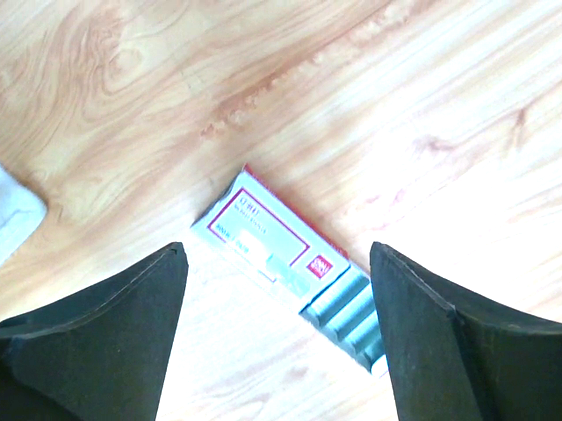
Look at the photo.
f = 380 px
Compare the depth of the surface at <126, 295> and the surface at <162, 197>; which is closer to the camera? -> surface at <126, 295>
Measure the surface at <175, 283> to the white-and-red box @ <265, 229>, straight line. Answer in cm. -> 6
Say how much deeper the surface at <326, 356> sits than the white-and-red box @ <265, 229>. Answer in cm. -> 3
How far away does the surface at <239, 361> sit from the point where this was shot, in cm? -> 21
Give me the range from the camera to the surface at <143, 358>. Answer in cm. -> 10
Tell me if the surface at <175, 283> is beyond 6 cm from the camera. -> yes
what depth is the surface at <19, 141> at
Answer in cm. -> 18
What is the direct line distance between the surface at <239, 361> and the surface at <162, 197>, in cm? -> 10
